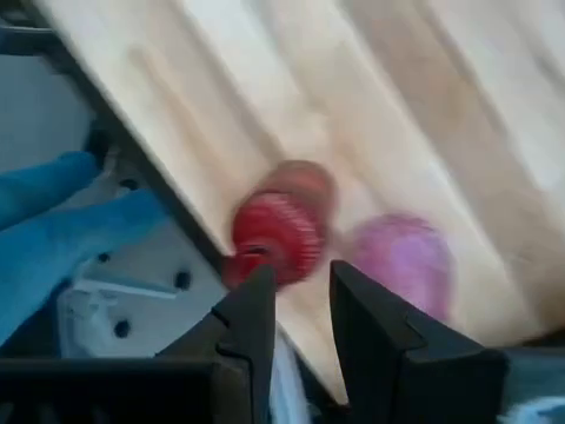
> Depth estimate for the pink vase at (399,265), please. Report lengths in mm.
285 millimetres
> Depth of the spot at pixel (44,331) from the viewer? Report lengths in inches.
32.8 inches
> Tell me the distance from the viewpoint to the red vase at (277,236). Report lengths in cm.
19.6 centimetres
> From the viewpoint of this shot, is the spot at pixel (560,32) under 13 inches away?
Yes
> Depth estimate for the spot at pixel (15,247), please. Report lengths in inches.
28.6 inches
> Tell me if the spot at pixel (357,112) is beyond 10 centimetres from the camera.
Yes
